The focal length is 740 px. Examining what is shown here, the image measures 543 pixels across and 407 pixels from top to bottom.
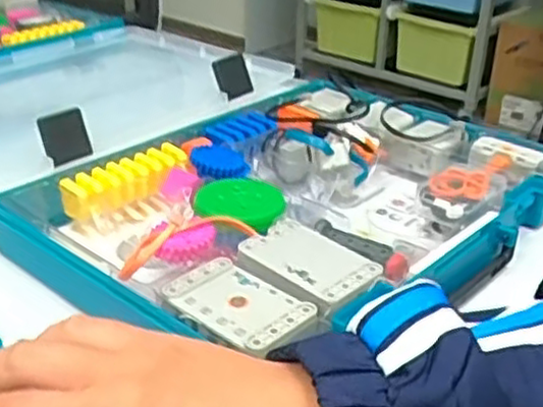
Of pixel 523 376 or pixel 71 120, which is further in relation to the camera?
pixel 71 120

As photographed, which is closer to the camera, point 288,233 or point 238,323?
point 238,323

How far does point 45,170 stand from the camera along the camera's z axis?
1.797ft

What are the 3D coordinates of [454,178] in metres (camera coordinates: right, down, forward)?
(0.132, -0.018, 0.541)

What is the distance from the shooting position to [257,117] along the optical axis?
0.619 m

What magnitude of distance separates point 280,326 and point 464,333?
12.7cm

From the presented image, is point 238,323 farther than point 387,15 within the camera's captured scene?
No

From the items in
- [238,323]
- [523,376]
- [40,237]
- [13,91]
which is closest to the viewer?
[523,376]

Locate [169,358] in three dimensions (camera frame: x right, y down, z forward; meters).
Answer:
(-0.037, 0.057, 0.270)

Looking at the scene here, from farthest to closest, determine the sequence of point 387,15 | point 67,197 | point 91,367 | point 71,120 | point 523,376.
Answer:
point 387,15 → point 71,120 → point 67,197 → point 523,376 → point 91,367

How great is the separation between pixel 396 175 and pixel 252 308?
261 mm

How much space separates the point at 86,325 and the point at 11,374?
33mm

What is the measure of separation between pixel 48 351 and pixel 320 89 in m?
0.480

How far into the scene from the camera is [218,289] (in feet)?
1.338

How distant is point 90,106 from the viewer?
73.0 cm

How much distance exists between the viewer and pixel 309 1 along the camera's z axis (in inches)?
105.58

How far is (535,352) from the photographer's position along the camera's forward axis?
30.2 centimetres

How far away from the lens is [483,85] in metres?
2.336

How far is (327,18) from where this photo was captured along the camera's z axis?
261.3 cm

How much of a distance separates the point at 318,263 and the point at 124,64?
0.482m

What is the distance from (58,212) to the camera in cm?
51.9

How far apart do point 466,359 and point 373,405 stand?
39 millimetres

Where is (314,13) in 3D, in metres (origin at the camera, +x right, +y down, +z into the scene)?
(0.153, -0.681, 2.673)
